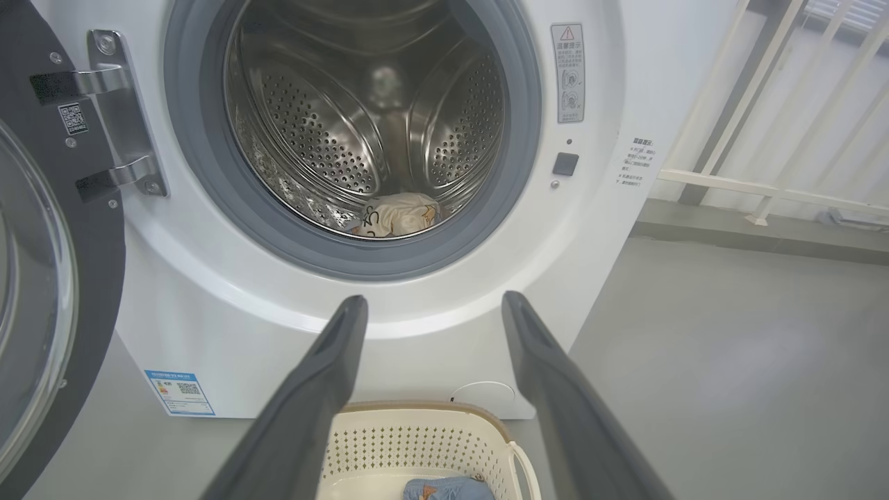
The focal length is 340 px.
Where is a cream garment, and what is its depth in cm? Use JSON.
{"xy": [399, 214], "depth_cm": 54.6}
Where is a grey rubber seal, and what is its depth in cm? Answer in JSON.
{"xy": [335, 255], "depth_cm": 37.4}
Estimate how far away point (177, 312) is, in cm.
36.1
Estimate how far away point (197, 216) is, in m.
0.321
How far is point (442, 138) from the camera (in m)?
0.617
